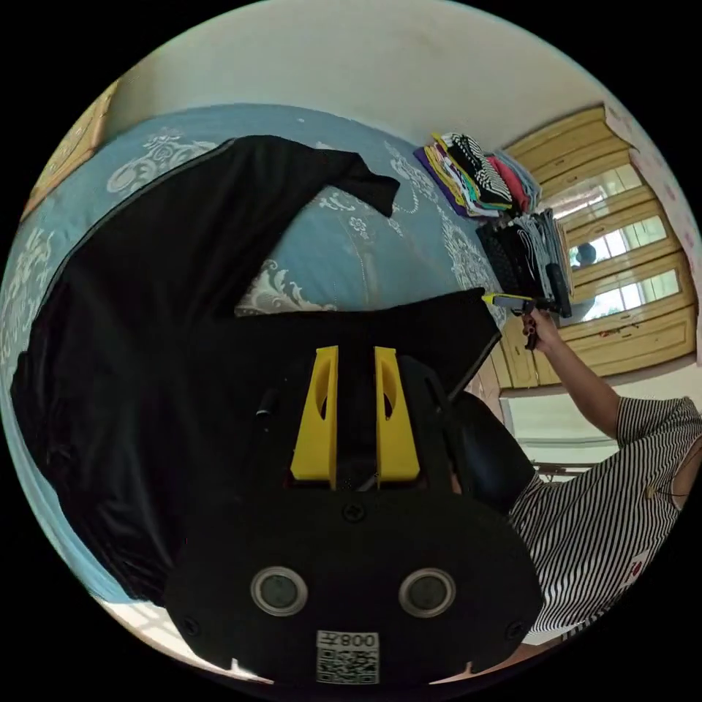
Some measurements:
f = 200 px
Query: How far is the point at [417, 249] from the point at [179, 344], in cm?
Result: approximately 50.2 centimeters
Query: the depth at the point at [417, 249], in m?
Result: approximately 0.446 meters
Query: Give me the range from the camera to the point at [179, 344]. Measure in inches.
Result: approximately 6.3 inches
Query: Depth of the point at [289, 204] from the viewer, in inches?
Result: approximately 10.8 inches
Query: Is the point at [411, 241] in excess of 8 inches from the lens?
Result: yes
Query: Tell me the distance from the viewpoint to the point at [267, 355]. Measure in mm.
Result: approximately 205 millimeters
